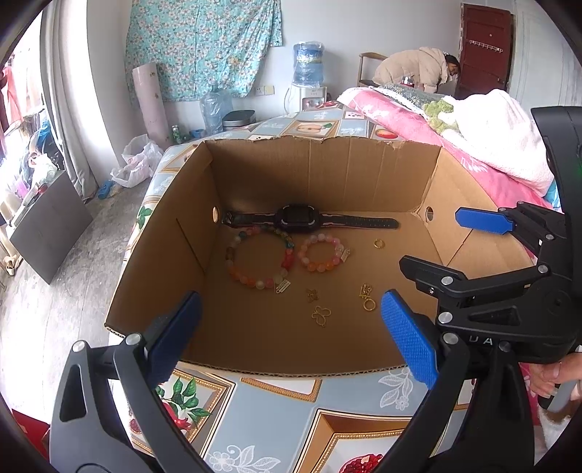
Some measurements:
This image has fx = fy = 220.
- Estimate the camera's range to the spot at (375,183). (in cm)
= 28.6
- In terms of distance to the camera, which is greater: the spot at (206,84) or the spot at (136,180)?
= spot at (206,84)
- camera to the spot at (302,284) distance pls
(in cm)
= 24.2
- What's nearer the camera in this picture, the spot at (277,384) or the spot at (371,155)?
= spot at (277,384)
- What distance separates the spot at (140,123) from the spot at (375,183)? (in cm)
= 199.7
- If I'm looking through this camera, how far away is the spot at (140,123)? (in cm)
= 142.3
